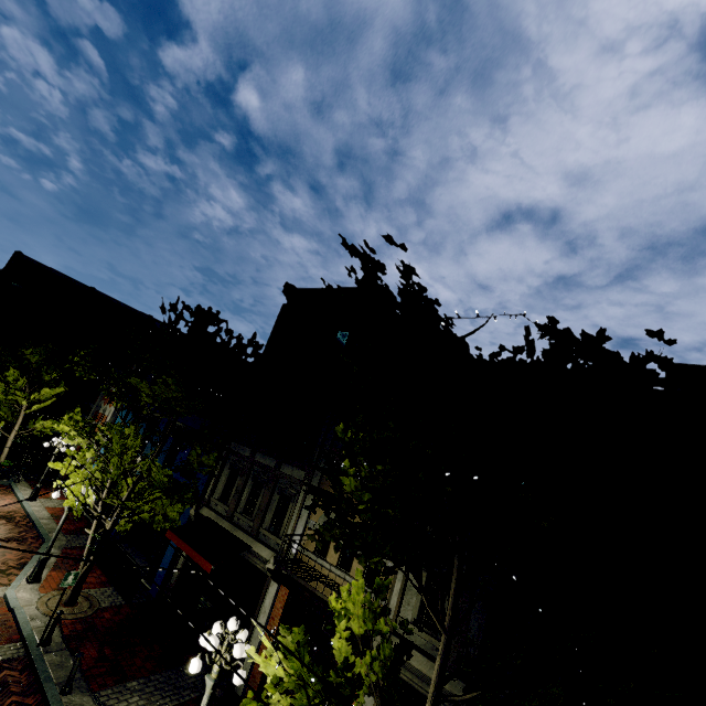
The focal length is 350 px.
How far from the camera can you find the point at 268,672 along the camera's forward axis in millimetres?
5609

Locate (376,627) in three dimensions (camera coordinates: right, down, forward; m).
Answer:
(0.48, 5.51, 7.09)

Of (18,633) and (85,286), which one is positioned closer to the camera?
(18,633)

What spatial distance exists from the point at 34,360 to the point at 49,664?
17.1m

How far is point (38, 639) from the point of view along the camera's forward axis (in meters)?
10.2

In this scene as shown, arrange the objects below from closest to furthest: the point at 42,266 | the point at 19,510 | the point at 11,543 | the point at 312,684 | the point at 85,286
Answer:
the point at 312,684
the point at 11,543
the point at 19,510
the point at 42,266
the point at 85,286

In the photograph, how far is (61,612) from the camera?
10250mm

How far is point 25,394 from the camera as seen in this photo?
65.9 feet

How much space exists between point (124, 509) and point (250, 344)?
779 cm

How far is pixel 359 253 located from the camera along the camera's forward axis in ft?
11.0

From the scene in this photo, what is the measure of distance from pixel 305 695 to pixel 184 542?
9318 mm

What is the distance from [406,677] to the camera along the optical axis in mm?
8586

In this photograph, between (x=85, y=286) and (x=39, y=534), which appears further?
(x=85, y=286)

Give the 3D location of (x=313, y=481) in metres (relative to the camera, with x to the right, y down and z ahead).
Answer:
(-1.40, 4.59, 12.62)

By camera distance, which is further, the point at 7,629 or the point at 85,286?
the point at 85,286

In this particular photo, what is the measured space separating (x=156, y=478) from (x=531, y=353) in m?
11.8

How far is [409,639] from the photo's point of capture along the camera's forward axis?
358 inches

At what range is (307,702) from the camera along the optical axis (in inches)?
196

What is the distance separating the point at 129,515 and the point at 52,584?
12.7 feet

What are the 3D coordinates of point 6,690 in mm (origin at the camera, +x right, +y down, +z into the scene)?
(-8415, 8175, 8562)

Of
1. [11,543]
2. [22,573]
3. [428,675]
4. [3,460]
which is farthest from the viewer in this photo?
[3,460]

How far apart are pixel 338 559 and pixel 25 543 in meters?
14.2

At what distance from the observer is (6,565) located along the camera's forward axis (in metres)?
13.2
